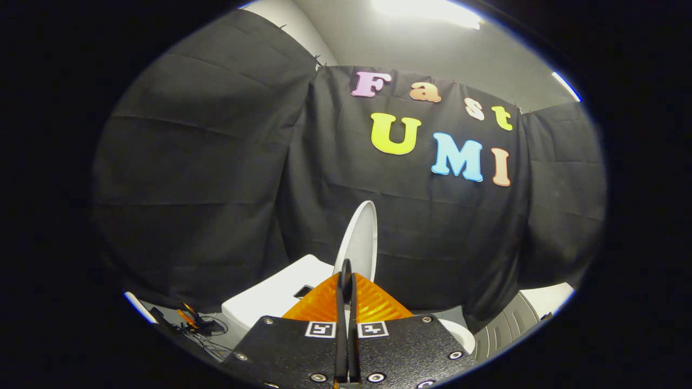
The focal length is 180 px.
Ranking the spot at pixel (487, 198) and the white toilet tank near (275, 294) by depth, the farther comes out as the spot at pixel (487, 198).
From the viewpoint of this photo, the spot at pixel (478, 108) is 96 cm away.
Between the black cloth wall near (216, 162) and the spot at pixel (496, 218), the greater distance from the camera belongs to the spot at pixel (496, 218).
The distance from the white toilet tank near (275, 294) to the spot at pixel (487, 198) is 126 cm.
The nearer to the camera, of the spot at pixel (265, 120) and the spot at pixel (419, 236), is the spot at pixel (265, 120).
